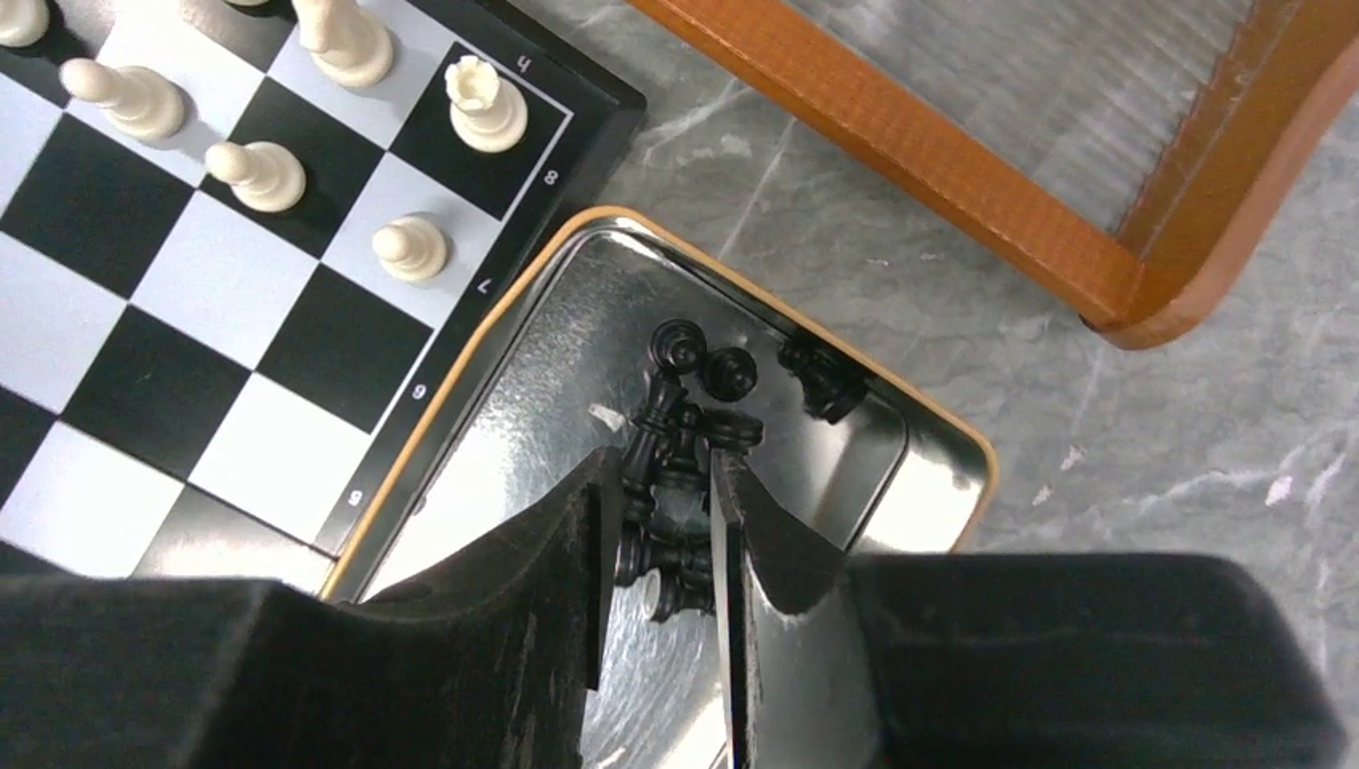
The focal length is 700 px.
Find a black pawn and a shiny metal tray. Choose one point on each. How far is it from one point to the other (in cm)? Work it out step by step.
Black pawn: at (728, 367), depth ≈ 19.6 cm
Shiny metal tray: at (885, 479), depth ≈ 20.9 cm
Offset in the image plane ≈ 5.8 cm
Depth offset = 20.9 - 19.6 = 1.3 cm
Total distance = √(offset in the image plane² + depth offset²) = √(5.8² + 1.3²) = 5.9 cm
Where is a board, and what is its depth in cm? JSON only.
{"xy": [223, 359], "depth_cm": 16.8}
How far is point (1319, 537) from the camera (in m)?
0.236
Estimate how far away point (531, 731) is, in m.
0.074
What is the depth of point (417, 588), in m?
0.079
